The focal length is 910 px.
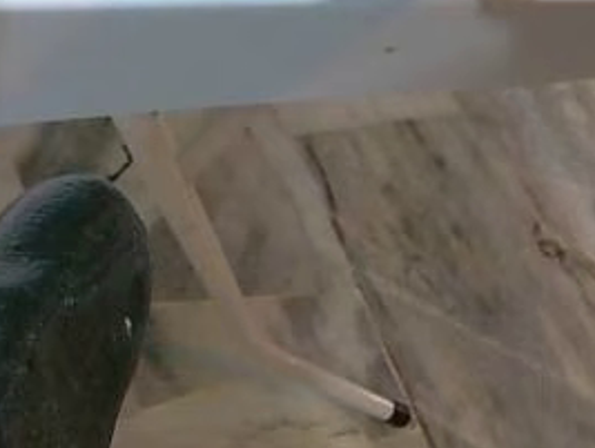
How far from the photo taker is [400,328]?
1.08m

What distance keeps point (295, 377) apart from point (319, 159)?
33.8cm

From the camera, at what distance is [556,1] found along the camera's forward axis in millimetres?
268

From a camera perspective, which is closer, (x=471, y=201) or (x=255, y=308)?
(x=255, y=308)

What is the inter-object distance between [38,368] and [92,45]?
16.0cm

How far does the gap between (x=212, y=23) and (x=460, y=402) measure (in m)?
0.89

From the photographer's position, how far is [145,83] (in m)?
0.23

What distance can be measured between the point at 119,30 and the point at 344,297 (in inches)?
34.61

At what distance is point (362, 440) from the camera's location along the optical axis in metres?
0.98

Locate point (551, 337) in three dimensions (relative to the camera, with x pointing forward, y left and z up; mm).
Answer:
(1153, -332, -148)

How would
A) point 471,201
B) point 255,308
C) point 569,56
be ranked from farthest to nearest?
point 471,201, point 255,308, point 569,56

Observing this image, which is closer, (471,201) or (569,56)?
(569,56)

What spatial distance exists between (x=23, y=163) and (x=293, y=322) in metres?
0.35

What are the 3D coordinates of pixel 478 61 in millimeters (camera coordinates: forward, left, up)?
(275, -56, 50)

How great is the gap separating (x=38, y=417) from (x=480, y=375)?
105.4cm

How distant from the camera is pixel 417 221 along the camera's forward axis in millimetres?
1191

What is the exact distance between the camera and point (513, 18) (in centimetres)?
26.6

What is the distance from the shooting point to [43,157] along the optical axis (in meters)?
1.05

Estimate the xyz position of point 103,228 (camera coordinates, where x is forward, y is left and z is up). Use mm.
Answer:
(91, 19, 0)

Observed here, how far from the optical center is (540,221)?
4.161 feet

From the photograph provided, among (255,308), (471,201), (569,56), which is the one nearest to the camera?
(569,56)

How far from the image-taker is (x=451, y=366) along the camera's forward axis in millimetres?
1076
